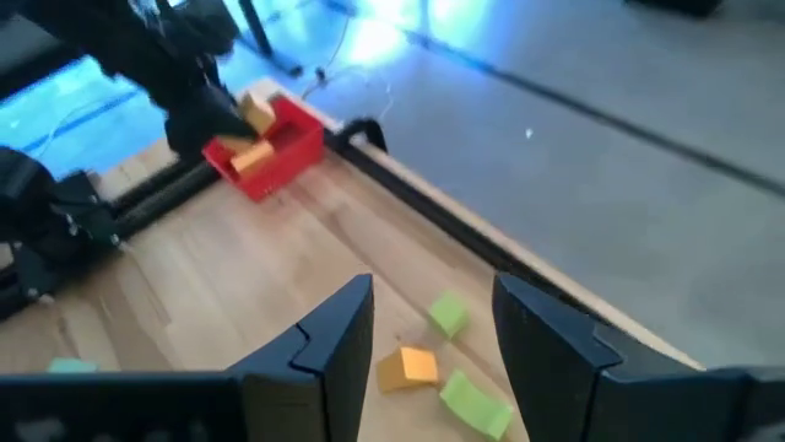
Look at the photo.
You point straight at the light green block at pixel (448, 312) after moving 1.5 inches to the right and 6.6 inches down.
The forward offset of the light green block at pixel (448, 312) from the gripper's fingertips along the tool axis is 9.6 inches.
